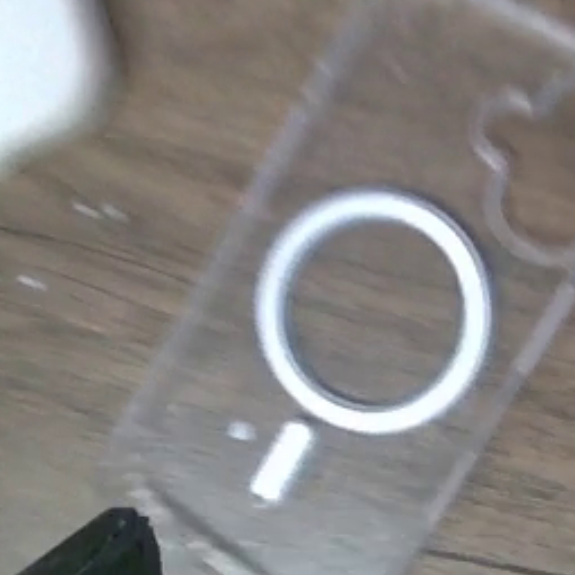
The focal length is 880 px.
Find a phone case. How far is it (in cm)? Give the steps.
Pixel: (298, 488)
Edge pixels: (216, 573), (545, 15)
Size in the image = sqrt((545 - 216)^2 + (573 - 15)^2) = 648 px
Real size: about 15.3 cm
Distance from the camera = focal length * real size / size in the image = 880 * 15.3 / 648 = 20.8 cm
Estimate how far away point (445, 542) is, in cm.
19.9
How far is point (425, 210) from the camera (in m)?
0.204
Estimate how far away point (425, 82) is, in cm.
20.6
